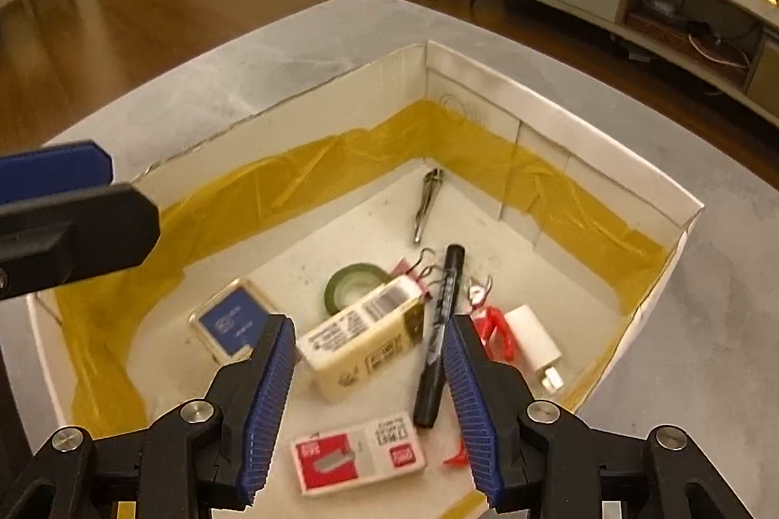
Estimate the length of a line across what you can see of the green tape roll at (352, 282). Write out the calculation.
Physical size ~ 4.4 cm
Edges: (323, 301), (377, 266)
Size in pixels = sqrt((377 - 323)**2 + (301 - 266)**2) = 64 px
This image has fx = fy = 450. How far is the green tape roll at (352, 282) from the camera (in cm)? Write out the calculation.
Distance from the camera = focal length * physical size / size in pixels = 450 * 4.4 / 64 = 30.9 cm
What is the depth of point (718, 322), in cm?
26.4
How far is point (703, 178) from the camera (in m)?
0.368
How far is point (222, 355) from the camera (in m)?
0.232
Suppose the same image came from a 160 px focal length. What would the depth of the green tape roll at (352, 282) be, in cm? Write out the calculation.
Distance from the camera = focal length * physical size / size in pixels = 160 * 4.4 / 64 = 11.0 cm
